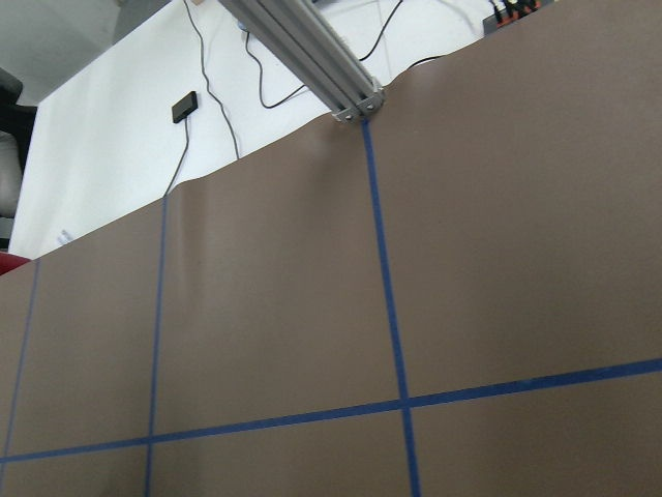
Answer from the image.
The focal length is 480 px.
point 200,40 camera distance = 113 centimeters
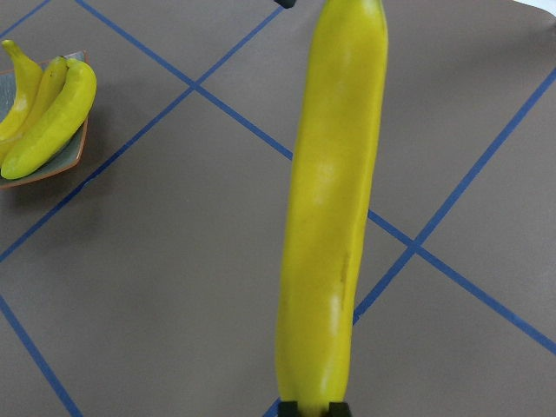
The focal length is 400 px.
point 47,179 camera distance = 59 centimeters
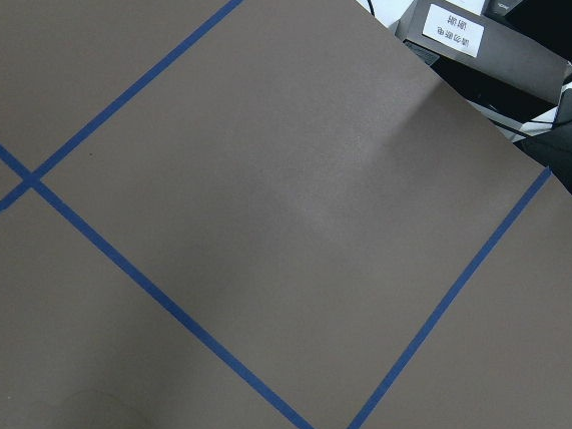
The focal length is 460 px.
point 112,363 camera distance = 43 centimeters
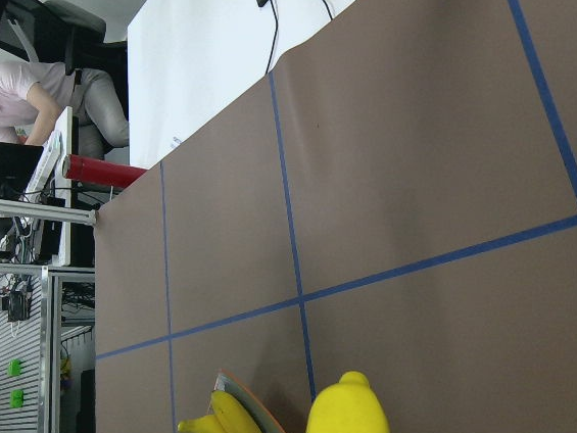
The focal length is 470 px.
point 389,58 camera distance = 63 centimeters
